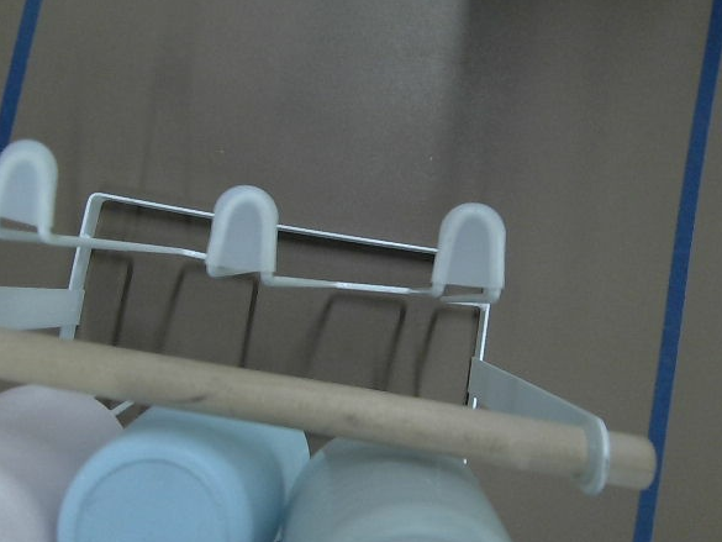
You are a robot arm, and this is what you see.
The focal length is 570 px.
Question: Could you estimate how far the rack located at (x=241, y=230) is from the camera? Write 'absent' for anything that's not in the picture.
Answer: Roughly 167 mm.

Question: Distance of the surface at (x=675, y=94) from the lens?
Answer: Approximately 332 mm.

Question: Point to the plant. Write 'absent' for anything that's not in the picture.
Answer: absent

